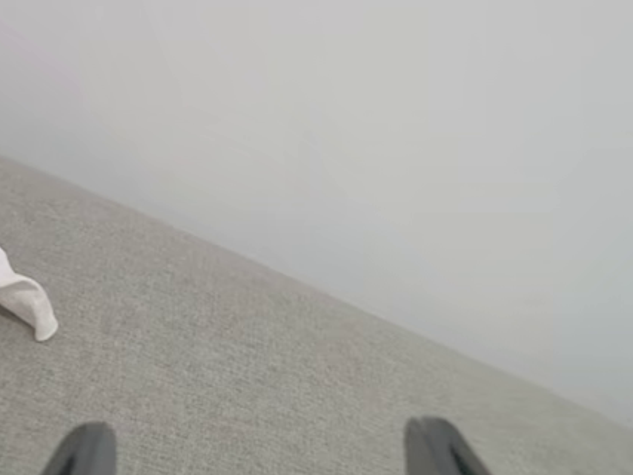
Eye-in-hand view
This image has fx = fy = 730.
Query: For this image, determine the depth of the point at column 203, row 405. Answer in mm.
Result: 303 mm.
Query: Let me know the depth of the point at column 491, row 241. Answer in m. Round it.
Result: 0.63 m.
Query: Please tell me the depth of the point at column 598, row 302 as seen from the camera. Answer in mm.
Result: 670 mm.
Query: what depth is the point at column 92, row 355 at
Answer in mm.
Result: 298 mm.
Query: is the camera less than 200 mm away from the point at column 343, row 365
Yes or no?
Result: No.
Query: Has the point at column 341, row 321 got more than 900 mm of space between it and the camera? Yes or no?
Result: No.
